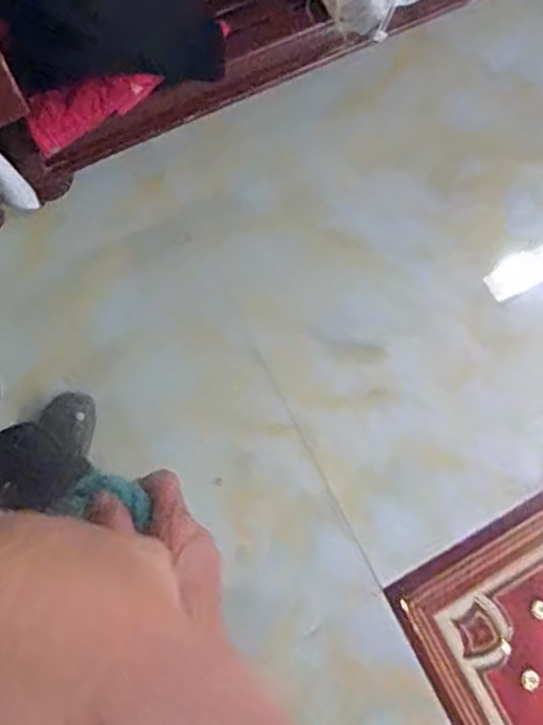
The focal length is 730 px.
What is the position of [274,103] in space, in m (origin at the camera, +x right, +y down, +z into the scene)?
(0.007, -0.506, 1.358)

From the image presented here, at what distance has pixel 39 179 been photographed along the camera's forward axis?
1206mm

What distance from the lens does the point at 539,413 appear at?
1.444 meters

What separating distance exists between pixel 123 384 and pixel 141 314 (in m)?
0.135

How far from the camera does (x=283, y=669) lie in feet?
4.310

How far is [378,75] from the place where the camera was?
141.7 cm

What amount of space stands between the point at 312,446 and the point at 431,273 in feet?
1.326

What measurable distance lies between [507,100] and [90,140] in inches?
35.01

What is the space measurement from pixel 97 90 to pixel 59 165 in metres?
0.204

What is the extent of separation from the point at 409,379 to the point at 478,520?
0.273 meters

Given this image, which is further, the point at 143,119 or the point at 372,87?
the point at 372,87

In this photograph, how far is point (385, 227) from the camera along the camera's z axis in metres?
1.453

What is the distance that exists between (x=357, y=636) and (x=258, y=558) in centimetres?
19.8

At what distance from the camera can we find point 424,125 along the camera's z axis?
147.7 centimetres

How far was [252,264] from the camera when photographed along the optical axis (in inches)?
56.45

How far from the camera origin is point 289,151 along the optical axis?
139.7 cm

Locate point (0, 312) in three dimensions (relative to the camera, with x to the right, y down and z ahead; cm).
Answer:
(-50.2, -9.5, 132.3)

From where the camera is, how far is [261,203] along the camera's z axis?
55.76 inches

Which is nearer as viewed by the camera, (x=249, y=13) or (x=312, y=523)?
(x=249, y=13)

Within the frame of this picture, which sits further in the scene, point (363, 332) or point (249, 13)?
point (363, 332)

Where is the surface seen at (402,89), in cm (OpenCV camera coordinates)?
(27.1, -56.3, 144.7)
